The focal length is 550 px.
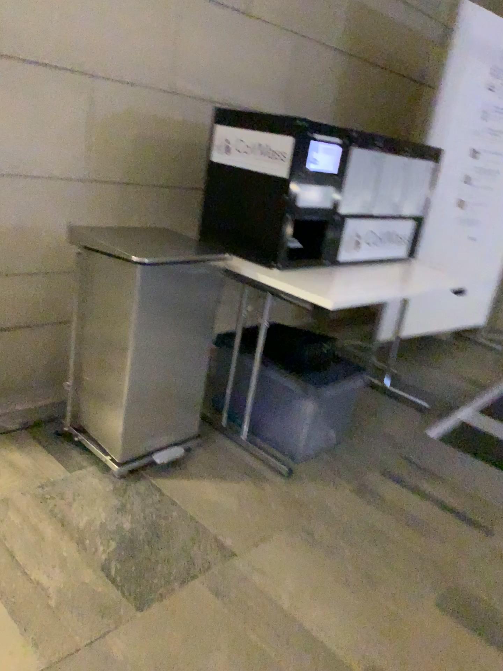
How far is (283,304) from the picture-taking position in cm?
348

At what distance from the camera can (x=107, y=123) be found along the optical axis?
7.26 ft

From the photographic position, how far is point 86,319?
79.6 inches

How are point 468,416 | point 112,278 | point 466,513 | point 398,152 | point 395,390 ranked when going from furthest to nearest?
point 395,390 → point 468,416 → point 398,152 → point 466,513 → point 112,278

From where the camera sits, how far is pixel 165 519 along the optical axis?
5.67 ft

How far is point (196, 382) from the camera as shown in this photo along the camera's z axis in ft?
6.63

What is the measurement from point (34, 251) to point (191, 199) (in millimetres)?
798

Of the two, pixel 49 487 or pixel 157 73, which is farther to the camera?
pixel 157 73

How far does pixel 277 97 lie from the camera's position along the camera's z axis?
279 cm

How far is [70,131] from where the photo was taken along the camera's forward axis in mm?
2117

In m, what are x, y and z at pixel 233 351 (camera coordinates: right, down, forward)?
(-0.07, 0.10, 2.35)

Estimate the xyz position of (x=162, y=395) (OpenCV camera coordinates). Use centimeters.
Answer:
(-30, 23, 188)

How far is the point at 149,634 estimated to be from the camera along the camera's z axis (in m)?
1.32

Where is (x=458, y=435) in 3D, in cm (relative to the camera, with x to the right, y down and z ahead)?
(97, 50, 259)

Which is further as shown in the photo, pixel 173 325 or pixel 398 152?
pixel 398 152

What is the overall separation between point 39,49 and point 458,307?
2730mm

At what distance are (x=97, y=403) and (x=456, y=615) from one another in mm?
1304

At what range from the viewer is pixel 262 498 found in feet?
6.30

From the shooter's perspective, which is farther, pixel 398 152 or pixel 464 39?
pixel 464 39

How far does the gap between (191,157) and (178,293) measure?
1062 mm

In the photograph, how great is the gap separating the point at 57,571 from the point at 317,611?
0.69 meters

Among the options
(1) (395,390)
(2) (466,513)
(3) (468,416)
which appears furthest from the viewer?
(1) (395,390)

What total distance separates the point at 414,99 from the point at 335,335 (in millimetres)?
1621
